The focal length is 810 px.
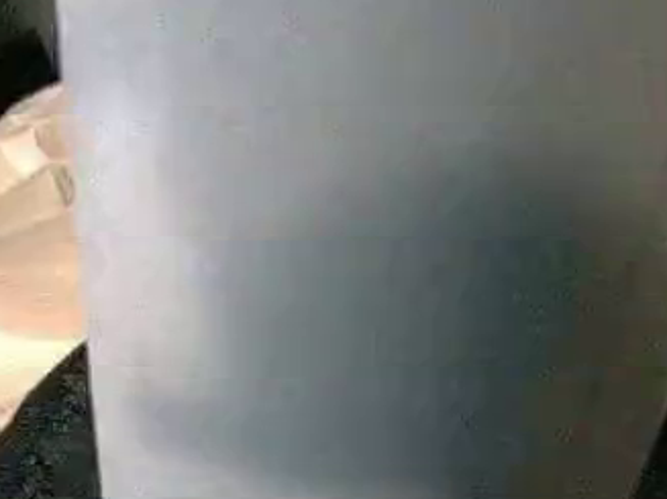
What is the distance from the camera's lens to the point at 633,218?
0.170 feet

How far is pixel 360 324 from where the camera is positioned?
53 mm

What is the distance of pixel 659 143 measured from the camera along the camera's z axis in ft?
0.17

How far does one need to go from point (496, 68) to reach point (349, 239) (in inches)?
0.52

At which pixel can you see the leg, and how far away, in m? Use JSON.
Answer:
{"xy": [413, 259], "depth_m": 0.051}

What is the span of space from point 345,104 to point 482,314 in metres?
0.02

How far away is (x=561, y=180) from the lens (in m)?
0.05

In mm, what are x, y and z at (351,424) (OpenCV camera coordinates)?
(1, 12, 55)

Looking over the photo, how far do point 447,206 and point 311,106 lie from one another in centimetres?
1.0

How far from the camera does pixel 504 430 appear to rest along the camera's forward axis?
0.06 m

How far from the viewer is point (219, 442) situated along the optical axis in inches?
2.26

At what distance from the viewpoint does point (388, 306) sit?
0.171ft

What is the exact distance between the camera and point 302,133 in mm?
49

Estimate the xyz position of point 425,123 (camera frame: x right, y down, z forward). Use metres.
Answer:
(0.005, -0.007, 0.048)
